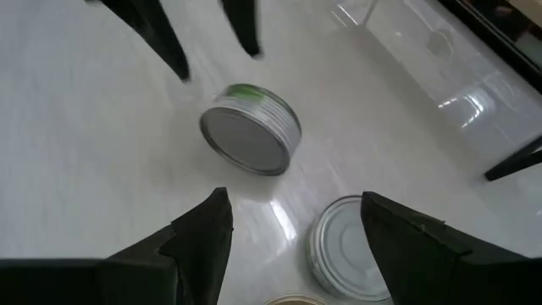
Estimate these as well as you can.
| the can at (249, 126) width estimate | 7.4 cm. |
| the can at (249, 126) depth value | 21.2 cm. |
